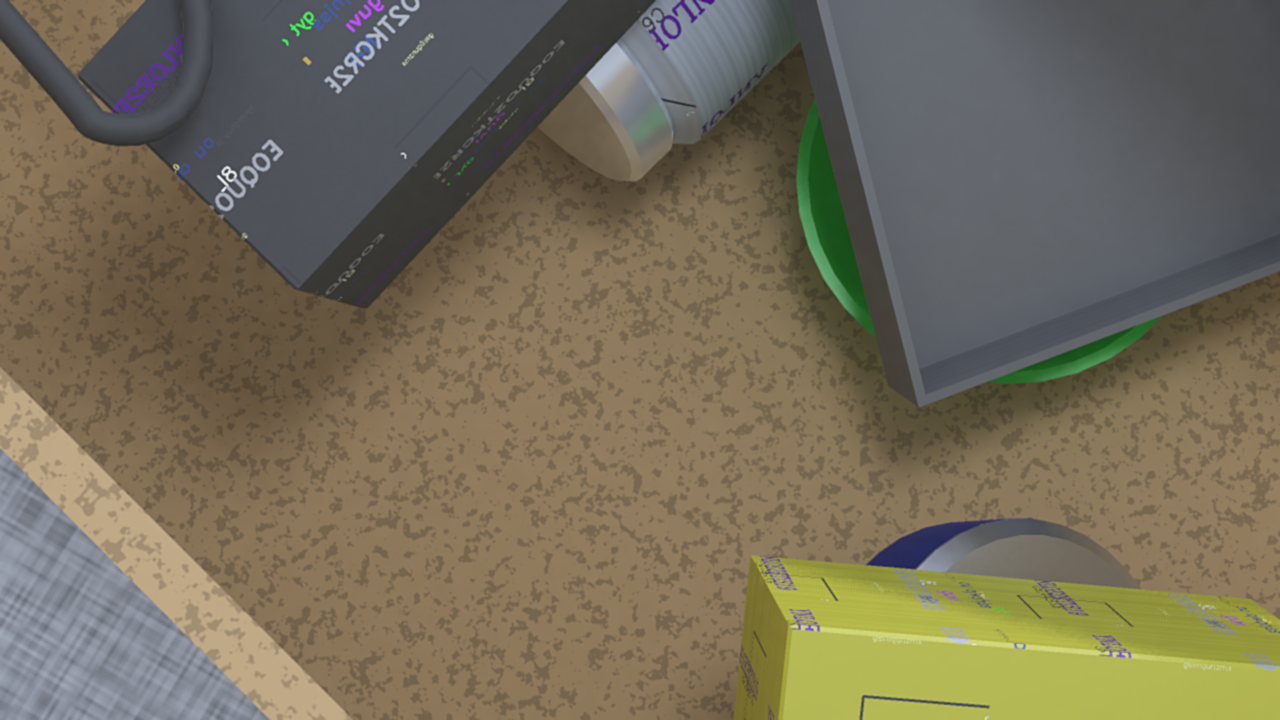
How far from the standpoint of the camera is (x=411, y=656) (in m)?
0.713

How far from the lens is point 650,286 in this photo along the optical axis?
2.414 feet

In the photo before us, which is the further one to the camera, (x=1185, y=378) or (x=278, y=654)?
(x=1185, y=378)

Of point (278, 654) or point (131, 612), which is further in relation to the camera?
point (131, 612)

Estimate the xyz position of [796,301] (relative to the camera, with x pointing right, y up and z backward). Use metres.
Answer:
(0.042, 0.016, -0.735)

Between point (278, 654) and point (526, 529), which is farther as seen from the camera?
point (526, 529)

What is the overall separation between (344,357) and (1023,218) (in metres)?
0.183

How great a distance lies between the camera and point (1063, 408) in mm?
729

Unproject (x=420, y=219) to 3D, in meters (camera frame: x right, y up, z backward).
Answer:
(-0.051, 0.033, -0.638)

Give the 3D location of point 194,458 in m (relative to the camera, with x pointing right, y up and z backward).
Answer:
(-0.117, -0.026, -0.724)

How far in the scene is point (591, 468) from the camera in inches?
28.53

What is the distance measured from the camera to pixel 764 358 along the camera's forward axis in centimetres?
73.2

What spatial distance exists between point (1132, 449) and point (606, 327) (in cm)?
14.3

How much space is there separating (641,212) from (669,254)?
0.014 m

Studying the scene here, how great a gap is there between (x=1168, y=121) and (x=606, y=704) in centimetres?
20.6

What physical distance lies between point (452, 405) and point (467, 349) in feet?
0.051

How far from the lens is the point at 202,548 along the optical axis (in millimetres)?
719

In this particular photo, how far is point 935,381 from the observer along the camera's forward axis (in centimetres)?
67.8

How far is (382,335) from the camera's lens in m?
0.732

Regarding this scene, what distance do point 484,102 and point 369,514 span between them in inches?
6.18

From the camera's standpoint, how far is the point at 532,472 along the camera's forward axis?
0.724 metres
